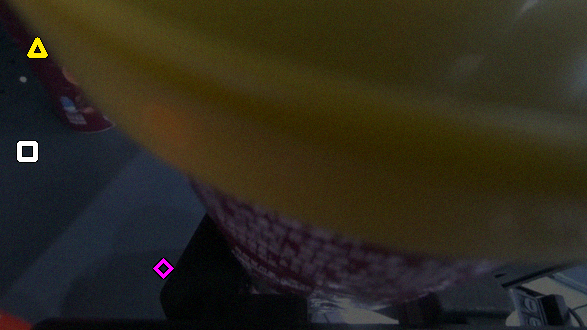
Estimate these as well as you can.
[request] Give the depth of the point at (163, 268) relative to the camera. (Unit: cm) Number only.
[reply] 26.2
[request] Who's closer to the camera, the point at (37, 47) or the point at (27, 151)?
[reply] point at (37, 47)
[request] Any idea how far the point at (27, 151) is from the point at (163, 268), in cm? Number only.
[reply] 19.4
